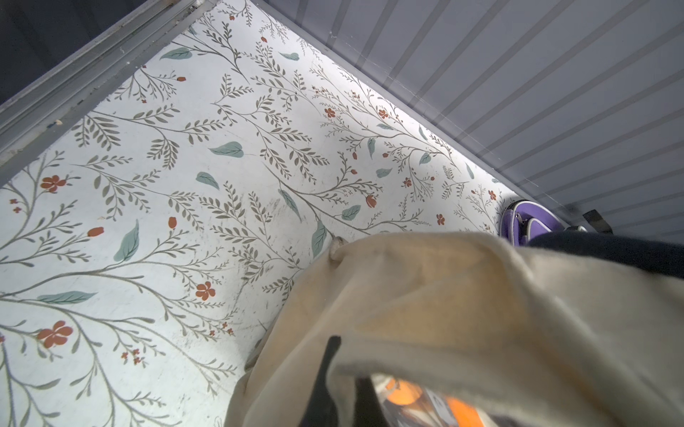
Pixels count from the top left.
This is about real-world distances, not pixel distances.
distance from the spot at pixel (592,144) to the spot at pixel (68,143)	0.669 m
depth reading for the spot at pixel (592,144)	0.392 m
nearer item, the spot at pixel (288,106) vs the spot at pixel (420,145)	the spot at pixel (288,106)
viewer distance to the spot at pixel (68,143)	0.201 m
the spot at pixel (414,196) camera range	0.348 m
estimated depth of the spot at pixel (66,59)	0.258 m
